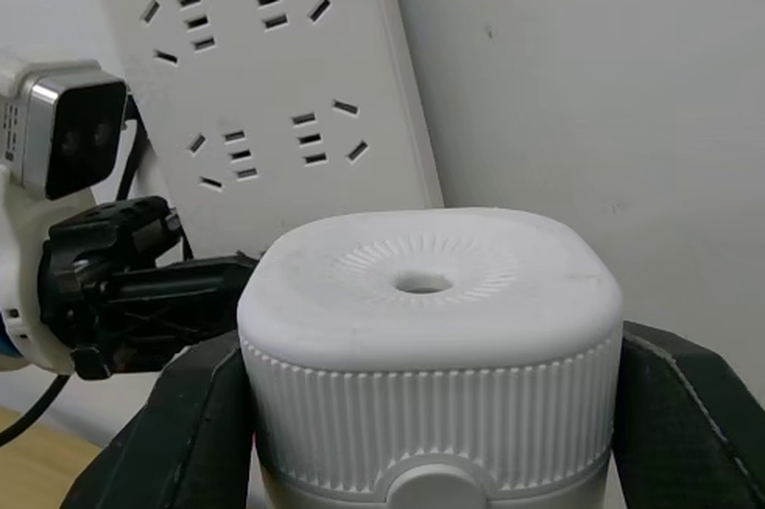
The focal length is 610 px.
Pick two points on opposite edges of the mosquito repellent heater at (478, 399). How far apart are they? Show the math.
Real size: about 4.9 cm
Opposite edges: (257, 399), (614, 399)
Apparent size = 614 - 257 = 357 px
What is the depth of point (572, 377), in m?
0.076
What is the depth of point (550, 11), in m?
0.184
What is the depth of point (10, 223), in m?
0.199
